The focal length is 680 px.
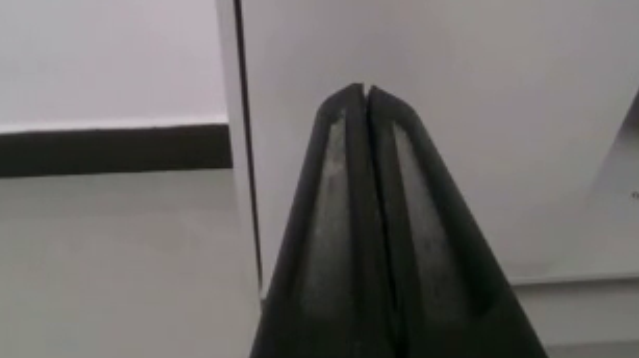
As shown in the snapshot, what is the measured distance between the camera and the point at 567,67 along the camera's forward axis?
34.2cm

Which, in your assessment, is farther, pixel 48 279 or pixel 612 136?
pixel 48 279

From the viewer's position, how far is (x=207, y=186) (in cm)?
67.6

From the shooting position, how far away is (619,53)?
0.338 metres

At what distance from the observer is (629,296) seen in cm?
60.9

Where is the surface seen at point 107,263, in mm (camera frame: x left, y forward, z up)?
(199, 630, -78)

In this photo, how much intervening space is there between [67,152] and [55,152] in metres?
0.012

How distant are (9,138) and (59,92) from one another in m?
0.074

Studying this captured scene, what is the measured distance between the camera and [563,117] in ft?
1.219

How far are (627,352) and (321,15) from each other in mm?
468

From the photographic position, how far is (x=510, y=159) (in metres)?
0.393

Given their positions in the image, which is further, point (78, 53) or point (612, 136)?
point (78, 53)

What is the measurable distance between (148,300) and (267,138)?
313 millimetres

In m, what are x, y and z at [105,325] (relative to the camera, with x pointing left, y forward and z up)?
(0.190, 0.598, -0.129)

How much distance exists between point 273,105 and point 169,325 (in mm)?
328

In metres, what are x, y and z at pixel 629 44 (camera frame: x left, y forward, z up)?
(-0.156, 0.335, 0.068)

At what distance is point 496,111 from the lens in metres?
0.361

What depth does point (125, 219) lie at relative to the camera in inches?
25.87

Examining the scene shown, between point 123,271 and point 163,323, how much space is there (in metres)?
0.066

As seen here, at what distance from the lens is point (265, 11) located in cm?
29.6
